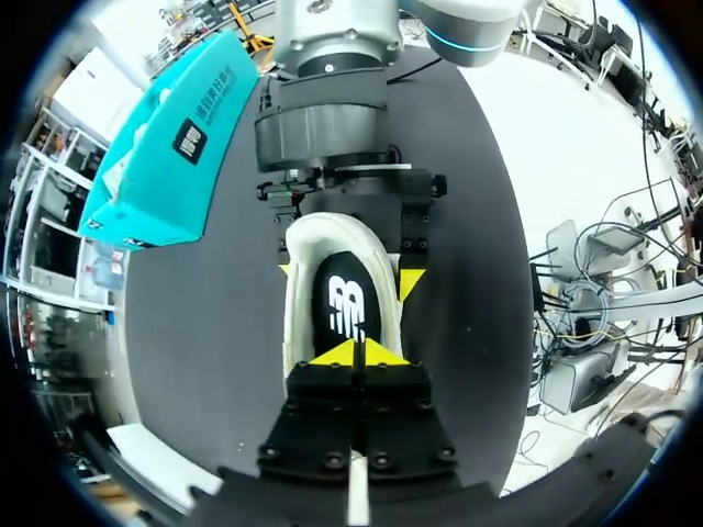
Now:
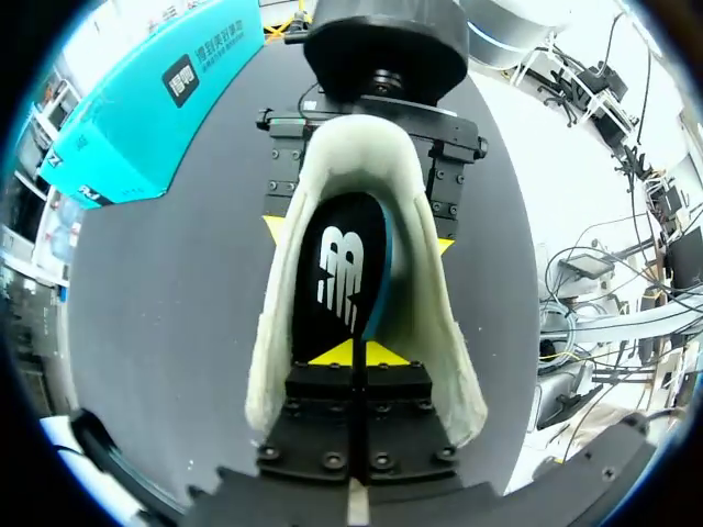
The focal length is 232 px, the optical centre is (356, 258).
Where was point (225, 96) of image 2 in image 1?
[234, 139]
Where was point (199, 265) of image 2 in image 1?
[239, 294]
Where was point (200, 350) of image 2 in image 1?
[247, 357]
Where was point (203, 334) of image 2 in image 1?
[248, 345]
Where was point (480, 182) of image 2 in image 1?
[468, 190]
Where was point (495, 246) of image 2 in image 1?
[483, 251]
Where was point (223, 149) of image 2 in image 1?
[242, 195]
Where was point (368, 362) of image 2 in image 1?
on the gripper
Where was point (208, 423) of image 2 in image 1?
[255, 412]
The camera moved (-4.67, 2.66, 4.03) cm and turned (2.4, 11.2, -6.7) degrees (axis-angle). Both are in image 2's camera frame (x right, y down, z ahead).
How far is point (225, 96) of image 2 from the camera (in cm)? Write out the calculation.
Match in image 1: (234, 139)
Lens distortion: too large to triangulate
Depth by eye: about 24.0 cm
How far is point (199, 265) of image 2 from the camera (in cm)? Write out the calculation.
Match in image 1: (239, 294)
Lens distortion: too large to triangulate
Depth by eye: about 17.4 cm
